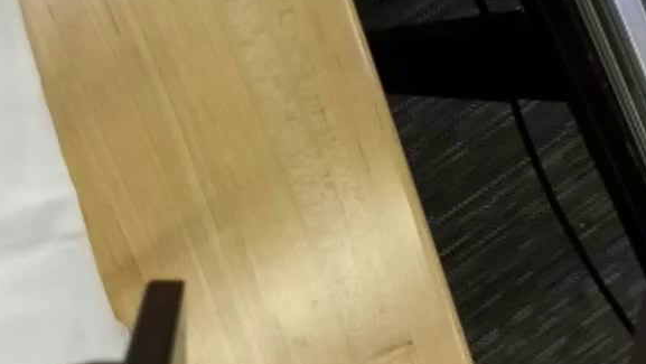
- point (155, 255) range from camera (millimetres): 332
- point (497, 185) range from camera (millimetres): 1485
- point (529, 222) range from camera (millimetres): 1513
